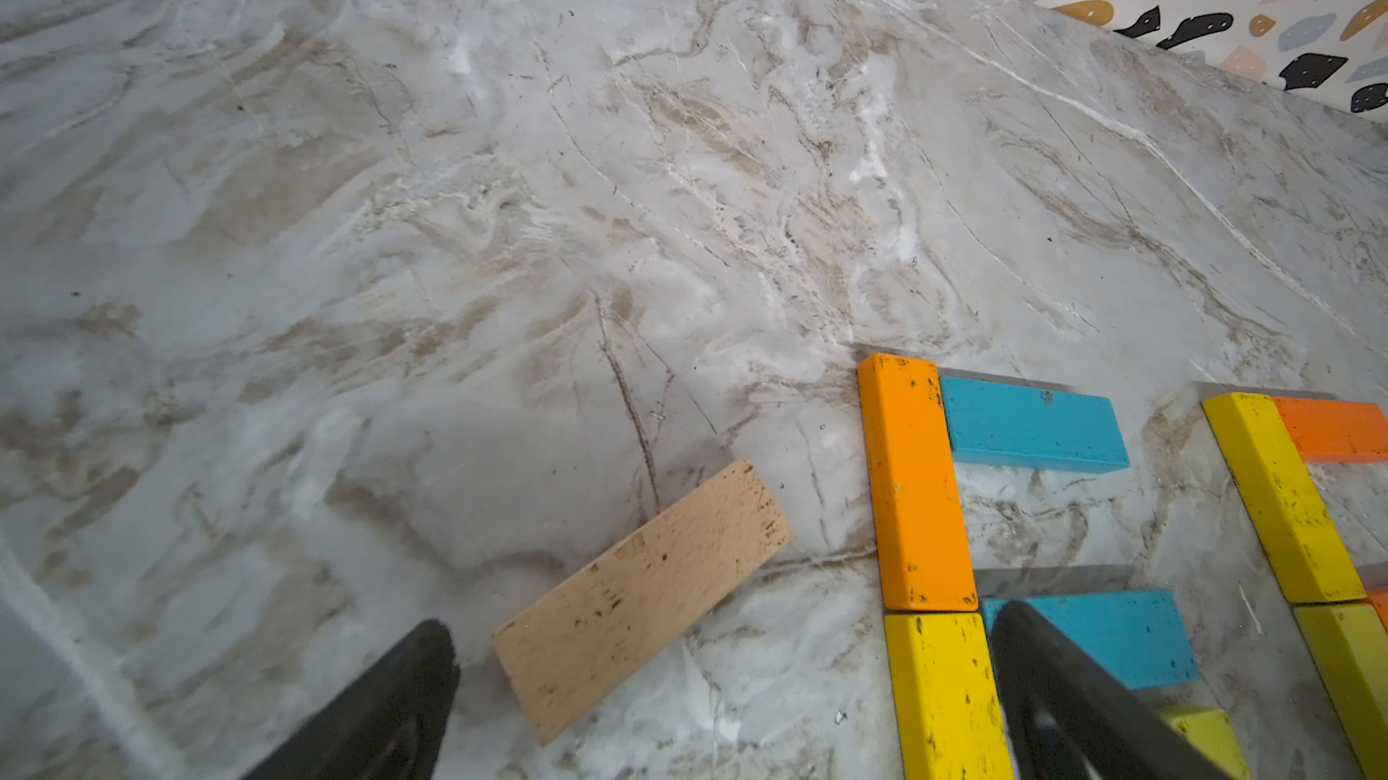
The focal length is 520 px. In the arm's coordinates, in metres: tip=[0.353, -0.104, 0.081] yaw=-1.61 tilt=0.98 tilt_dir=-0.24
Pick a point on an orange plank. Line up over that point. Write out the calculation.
Orange plank: at (925, 563)
Spot straight below the gripper: (645, 640)
Offset right in the picture ≈ 0.094 m
Offset up in the picture ≈ 0.022 m
Picture right, in the arm's axes = (cos(yaw), sin(yaw)) = (cos(-1.61), sin(-1.61)) = (-0.039, -0.999)
Picture up, in the arm's axes = (-sin(yaw), cos(yaw)) = (0.999, -0.039)
Move = offset right × picture right + offset up × picture up = 0.094 × (-0.039, -0.999) + 0.022 × (0.999, -0.039) = (0.018, -0.095) m
New position = tip + move = (0.353, -0.104) + (0.018, -0.095) = (0.371, -0.199) m
Distance to move = √(0.018² + (-0.095)²) = 0.097 m
Already lined up (within 0.02 m)? 0.097 ≥ 0.02, so no
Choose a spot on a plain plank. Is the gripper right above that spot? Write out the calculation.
Plain plank: at (582, 639)
Spot straight below the gripper: (645, 640)
Offset right in the picture ≈ -0.017 m
Offset up in the picture ≈ 0.000 m
Picture right, in the arm's axes = (cos(yaw), sin(yaw)) = (cos(-1.61), sin(-1.61)) = (-0.039, -0.999)
Picture up, in the arm's axes = (-sin(yaw), cos(yaw)) = (0.999, -0.039)
Move = offset right × picture right + offset up × picture up = -0.017 × (-0.039, -0.999) + 0.000 × (0.999, -0.039) = (0.001, 0.017) m
New position = tip + move = (0.353, -0.104) + (0.001, 0.017) = (0.354, -0.087) m
Distance to move = √(0.001² + 0.017²) = 0.017 m
Lined up (within 0.02 m)? 0.017 < 0.02, so yes
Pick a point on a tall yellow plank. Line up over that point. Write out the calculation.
Tall yellow plank: at (1314, 569)
Spot straight below the gripper: (645, 640)
Offset right in the picture ≈ 0.295 m
Offset up in the picture ≈ 0.025 m
Picture right, in the arm's axes = (cos(yaw), sin(yaw)) = (cos(-1.61), sin(-1.61)) = (-0.039, -0.999)
Picture up, in the arm's axes = (-sin(yaw), cos(yaw)) = (0.999, -0.039)
Move = offset right × picture right + offset up × picture up = 0.295 × (-0.039, -0.999) + 0.025 × (0.999, -0.039) = (0.013, -0.296) m
New position = tip + move = (0.353, -0.104) + (0.013, -0.296) = (0.366, -0.400) m
Distance to move = √(0.013² + (-0.296)²) = 0.296 m
Already lined up (within 0.02 m)? 0.296 ≥ 0.02, so no
